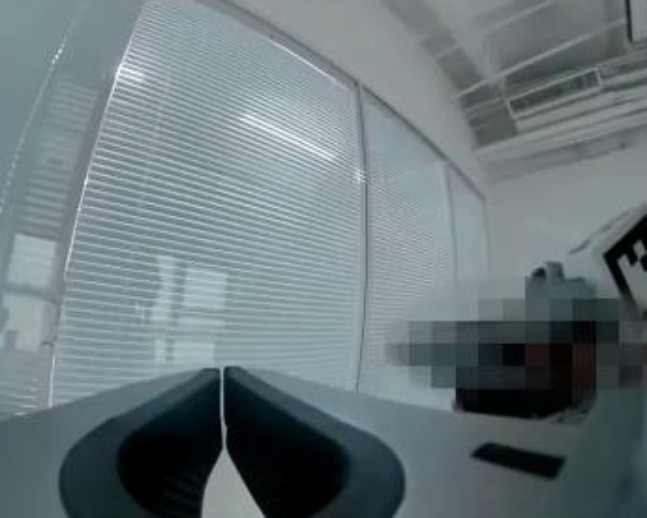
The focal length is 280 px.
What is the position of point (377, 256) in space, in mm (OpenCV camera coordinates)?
(241, -12, 1302)

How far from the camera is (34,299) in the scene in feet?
1.301

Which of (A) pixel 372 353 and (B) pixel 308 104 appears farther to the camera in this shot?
(A) pixel 372 353

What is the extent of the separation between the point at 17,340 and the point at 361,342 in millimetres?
1145

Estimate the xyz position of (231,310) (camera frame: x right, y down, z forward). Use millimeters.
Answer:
(-255, 152, 772)

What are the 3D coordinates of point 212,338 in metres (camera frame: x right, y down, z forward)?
(-0.293, 0.227, 0.724)

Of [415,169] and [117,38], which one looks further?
[415,169]

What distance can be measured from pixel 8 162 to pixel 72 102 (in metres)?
0.229

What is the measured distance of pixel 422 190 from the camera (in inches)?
69.19

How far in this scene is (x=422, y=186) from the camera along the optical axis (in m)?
1.764

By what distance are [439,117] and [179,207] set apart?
90.37 inches

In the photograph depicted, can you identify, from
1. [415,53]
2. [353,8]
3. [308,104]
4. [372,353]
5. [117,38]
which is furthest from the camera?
[415,53]

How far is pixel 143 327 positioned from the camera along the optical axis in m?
0.585

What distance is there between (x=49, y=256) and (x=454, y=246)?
225.0cm

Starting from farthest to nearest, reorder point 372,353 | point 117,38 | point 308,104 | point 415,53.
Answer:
point 415,53
point 372,353
point 308,104
point 117,38

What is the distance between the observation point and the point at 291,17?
1.068 metres

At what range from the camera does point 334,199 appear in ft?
3.734

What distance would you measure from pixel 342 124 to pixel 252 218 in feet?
2.291

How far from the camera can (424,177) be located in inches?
71.16

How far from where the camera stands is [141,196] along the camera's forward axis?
1.956ft

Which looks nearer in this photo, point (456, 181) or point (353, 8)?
point (353, 8)

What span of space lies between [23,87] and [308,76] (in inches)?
42.58

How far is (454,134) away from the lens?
2.453 metres
